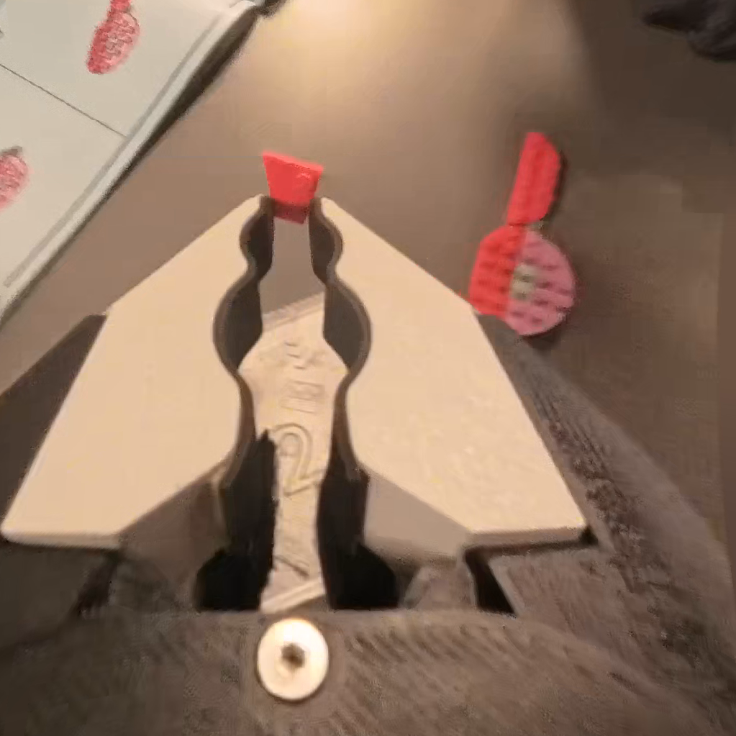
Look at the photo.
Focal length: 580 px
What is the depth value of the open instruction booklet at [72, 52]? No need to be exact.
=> About 23 centimetres.
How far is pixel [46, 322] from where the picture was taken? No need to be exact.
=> I'd say 22 centimetres.
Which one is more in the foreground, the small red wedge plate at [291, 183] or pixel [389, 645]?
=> I'd say pixel [389, 645].
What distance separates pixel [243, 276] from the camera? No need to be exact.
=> Approximately 10 centimetres.
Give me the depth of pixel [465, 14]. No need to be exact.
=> Approximately 27 centimetres.
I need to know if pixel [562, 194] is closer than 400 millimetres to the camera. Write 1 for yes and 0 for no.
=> 1
